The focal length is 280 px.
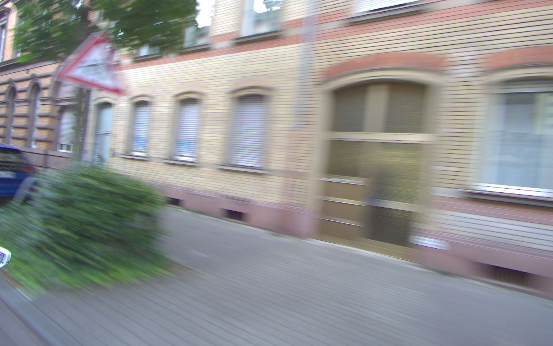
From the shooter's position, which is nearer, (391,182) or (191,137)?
(391,182)

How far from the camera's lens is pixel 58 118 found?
13.9 metres

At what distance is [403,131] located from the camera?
568 cm

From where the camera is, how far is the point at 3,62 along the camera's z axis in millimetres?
16329

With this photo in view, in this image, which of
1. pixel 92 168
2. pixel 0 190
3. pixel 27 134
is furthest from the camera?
pixel 27 134

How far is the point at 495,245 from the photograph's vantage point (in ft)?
15.4

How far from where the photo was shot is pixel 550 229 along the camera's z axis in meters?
4.41

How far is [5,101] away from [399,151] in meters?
21.7

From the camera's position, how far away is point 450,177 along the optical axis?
5.09 meters

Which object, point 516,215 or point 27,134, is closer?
point 516,215

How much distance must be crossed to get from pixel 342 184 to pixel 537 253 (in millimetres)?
3376

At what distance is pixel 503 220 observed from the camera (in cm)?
471

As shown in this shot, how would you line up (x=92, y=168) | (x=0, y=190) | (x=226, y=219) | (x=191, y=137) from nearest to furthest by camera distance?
(x=0, y=190)
(x=226, y=219)
(x=191, y=137)
(x=92, y=168)

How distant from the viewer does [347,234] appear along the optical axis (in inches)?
244

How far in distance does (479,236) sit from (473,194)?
27.5 inches

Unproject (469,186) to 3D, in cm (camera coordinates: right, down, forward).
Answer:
(333, 11, 492)

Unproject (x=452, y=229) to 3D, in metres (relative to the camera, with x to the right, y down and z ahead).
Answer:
(3.10, 0.83, 5.05)

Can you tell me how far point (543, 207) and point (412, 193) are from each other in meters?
1.88

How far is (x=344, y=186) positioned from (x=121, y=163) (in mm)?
8278

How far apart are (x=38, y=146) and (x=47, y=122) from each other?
1350mm

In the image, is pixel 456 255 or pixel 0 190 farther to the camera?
pixel 0 190

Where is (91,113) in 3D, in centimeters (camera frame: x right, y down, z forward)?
(-752, -261, 1148)

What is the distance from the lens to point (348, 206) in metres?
6.24
